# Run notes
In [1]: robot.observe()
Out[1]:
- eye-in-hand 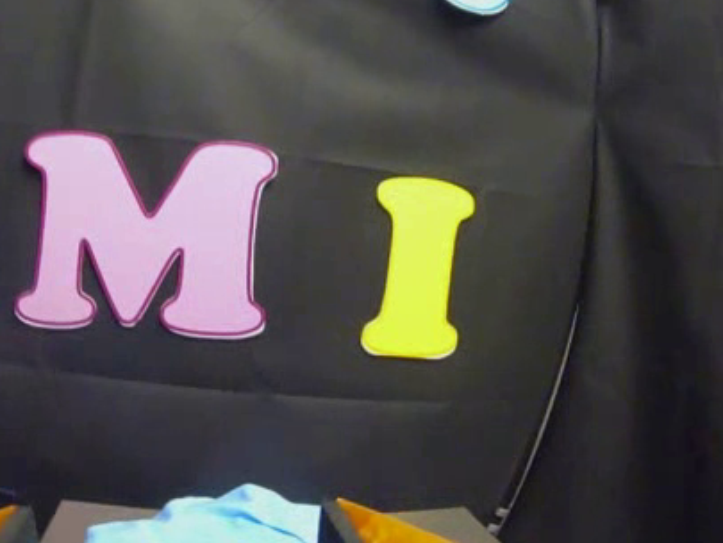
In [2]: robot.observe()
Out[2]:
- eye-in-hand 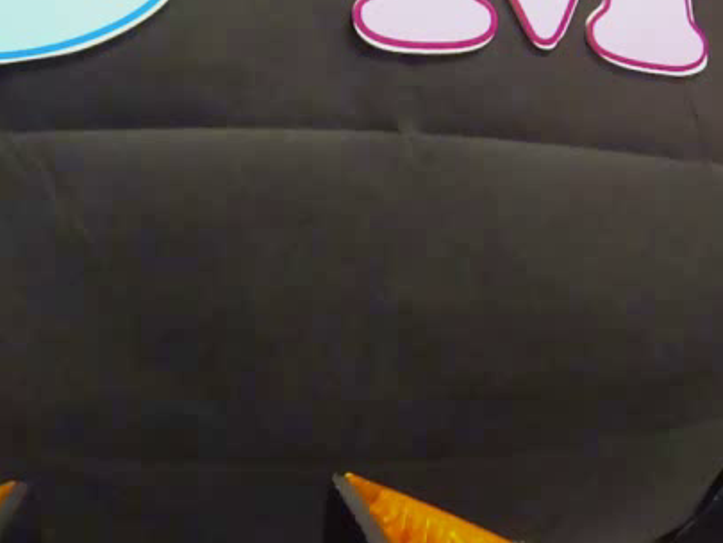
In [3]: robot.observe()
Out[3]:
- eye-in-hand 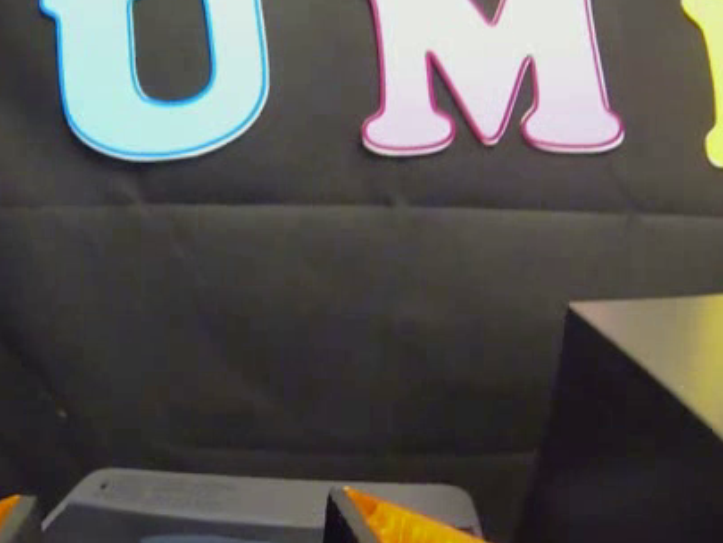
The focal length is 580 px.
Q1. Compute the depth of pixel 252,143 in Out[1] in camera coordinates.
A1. 31.3 inches

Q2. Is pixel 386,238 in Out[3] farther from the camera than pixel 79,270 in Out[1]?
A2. no

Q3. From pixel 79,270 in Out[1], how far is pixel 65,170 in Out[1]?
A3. 6.3 inches

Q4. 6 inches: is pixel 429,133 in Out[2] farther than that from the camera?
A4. yes

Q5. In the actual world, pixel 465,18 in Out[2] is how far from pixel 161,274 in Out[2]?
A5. 6.6 inches

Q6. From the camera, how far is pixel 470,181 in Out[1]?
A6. 35.9 inches

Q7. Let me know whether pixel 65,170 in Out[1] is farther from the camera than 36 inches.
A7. no

